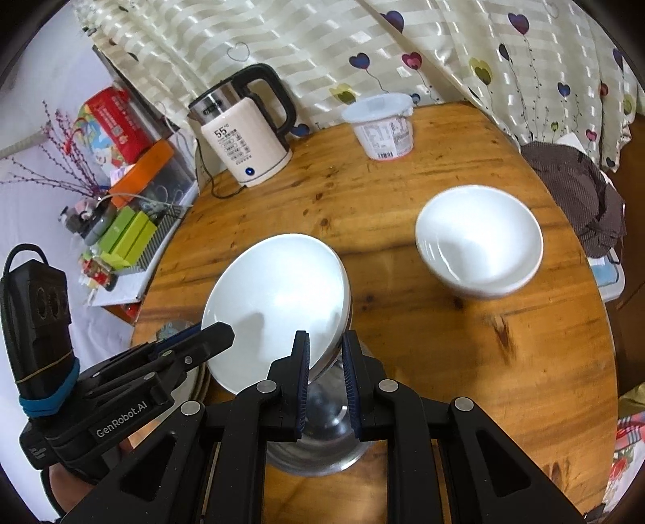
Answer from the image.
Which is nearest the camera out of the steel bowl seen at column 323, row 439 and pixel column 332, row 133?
the steel bowl seen at column 323, row 439
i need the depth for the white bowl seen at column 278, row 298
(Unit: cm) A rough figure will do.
19cm
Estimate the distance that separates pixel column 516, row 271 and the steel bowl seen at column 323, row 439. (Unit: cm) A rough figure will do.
22cm
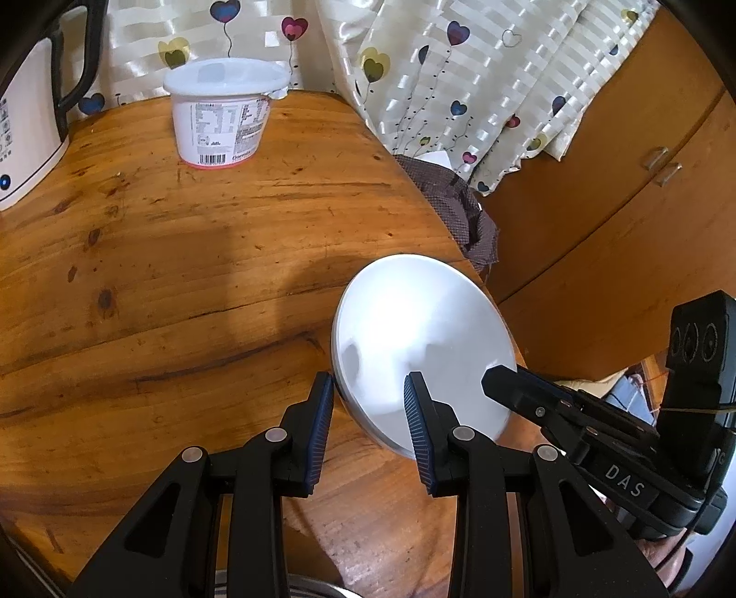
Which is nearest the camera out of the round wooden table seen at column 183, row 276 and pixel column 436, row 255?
the round wooden table seen at column 183, row 276
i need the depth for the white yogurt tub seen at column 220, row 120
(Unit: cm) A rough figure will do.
17cm
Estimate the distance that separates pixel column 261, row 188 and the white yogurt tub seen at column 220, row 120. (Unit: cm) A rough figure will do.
8cm
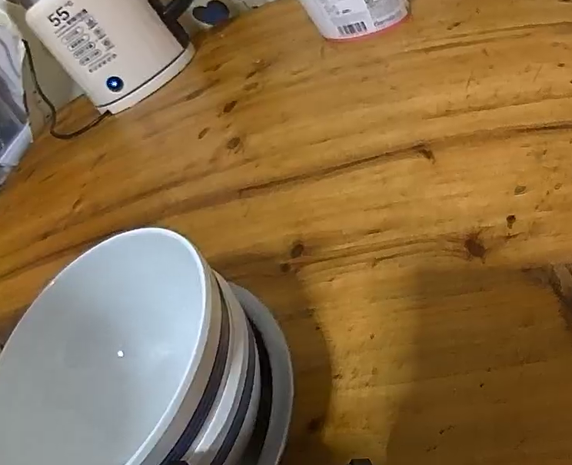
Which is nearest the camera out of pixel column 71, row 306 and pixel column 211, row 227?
pixel column 71, row 306
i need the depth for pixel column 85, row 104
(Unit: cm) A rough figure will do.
67cm
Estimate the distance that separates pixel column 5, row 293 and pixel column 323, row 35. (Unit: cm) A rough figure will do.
38cm
